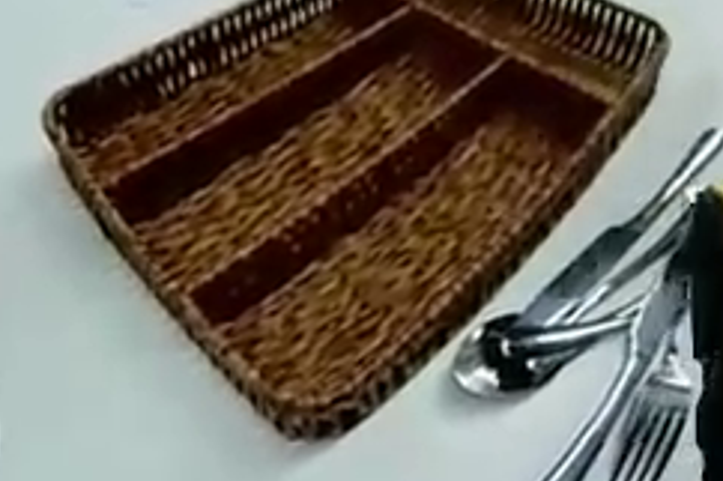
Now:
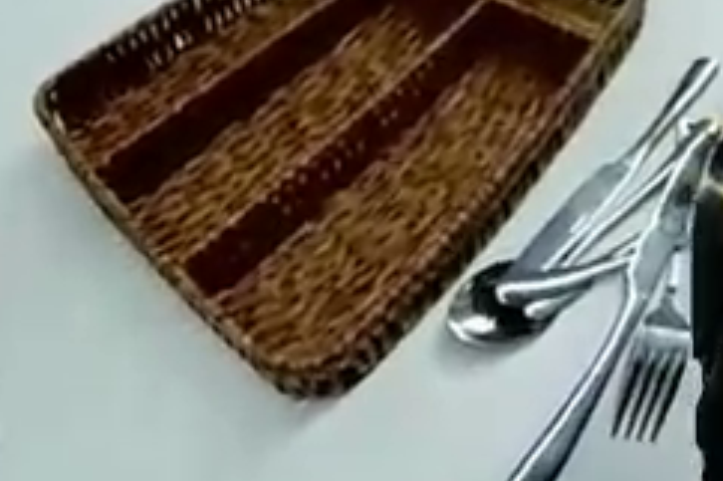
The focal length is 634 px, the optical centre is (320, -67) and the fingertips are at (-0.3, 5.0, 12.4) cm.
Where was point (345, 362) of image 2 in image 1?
[350, 404]
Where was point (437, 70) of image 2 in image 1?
[454, 122]
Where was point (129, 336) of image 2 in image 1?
[130, 356]
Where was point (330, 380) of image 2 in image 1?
[331, 421]
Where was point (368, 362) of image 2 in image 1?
[370, 405]
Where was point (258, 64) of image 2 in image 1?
[274, 100]
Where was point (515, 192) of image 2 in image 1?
[525, 248]
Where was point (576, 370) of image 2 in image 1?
[576, 425]
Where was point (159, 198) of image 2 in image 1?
[163, 225]
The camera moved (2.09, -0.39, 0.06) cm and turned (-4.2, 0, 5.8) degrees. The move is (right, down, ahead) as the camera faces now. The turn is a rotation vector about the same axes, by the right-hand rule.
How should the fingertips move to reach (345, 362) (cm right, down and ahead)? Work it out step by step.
In image 1: (350, 404)
Lens distortion: too large to triangulate
Estimated depth ≈ 22.4 cm
Right of the camera ≈ 1.0 cm
Down from the camera ≈ 18.3 cm
Offset = (right, down, depth) - fingertips = (1.0, 18.3, 22.4) - (-0.3, 5.0, 12.4) = (1.3, 13.3, 10.0) cm
Would closing now pinch that exact spot? no
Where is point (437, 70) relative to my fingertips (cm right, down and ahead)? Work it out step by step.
In image 1: (454, 122)
Lens distortion: too large to triangulate
Estimated depth ≈ 37.4 cm
Right of the camera ≈ 7.1 cm
Down from the camera ≈ 8.3 cm
Offset = (right, down, depth) - fingertips = (7.1, 8.3, 37.4) - (-0.3, 5.0, 12.4) = (7.4, 3.3, 25.0) cm
Would closing now pinch that exact spot? no
